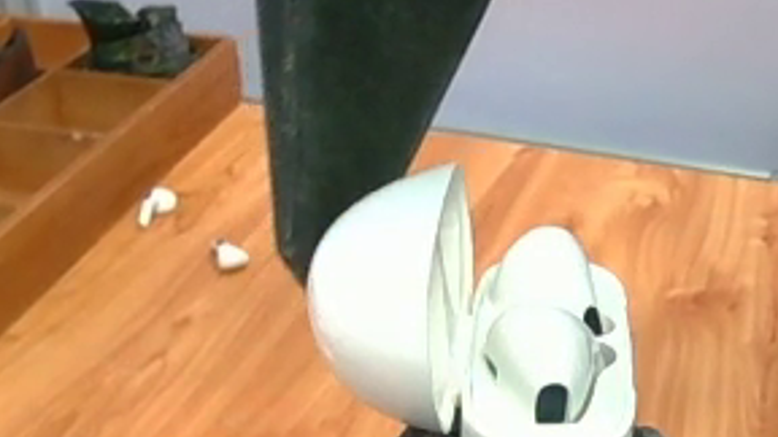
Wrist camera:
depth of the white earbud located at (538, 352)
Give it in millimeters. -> 122 mm.
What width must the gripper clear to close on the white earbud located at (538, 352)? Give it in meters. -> 0.015 m
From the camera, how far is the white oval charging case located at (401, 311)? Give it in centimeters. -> 11.7 cm, roughly.
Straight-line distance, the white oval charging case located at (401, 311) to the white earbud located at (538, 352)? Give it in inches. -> Close to 0.7 in.
